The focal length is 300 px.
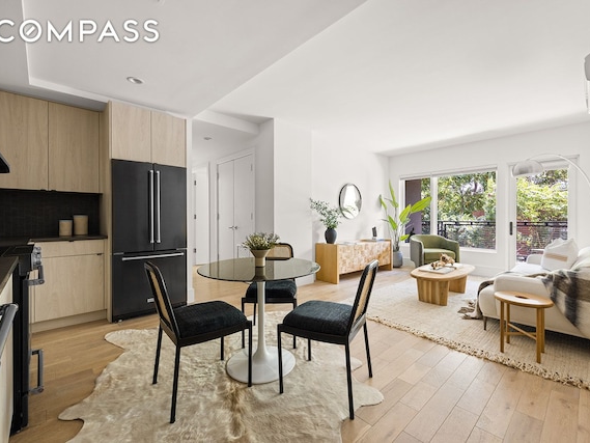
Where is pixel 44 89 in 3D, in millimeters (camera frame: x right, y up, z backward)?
(-2382, 1254, -2943)

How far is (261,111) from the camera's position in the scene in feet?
13.6

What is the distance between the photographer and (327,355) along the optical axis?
2351mm

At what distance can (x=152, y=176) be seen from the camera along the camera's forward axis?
3377mm

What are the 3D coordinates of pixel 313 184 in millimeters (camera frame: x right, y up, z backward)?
(341, 663, -5299)

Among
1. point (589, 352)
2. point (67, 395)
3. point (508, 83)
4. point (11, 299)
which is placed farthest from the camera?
point (508, 83)

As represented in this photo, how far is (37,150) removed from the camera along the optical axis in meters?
3.14

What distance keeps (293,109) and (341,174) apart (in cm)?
206

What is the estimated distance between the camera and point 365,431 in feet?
5.06

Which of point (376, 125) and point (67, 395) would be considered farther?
point (376, 125)

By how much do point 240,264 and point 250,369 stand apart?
0.76m

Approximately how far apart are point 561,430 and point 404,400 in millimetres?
781

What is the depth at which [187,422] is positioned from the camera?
1623 millimetres

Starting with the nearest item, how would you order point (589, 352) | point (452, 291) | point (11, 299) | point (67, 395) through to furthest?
1. point (11, 299)
2. point (67, 395)
3. point (589, 352)
4. point (452, 291)

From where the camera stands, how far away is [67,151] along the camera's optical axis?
3314 mm

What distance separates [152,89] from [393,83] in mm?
2499

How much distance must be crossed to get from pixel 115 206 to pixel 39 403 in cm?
182

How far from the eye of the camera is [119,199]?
3.19 metres

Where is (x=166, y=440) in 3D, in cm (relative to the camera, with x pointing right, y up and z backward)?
(-63, -108, -150)

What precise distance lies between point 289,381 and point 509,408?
4.32ft

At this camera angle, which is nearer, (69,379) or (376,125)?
(69,379)

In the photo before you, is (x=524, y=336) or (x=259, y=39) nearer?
(x=259, y=39)

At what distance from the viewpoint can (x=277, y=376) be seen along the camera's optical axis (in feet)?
6.65
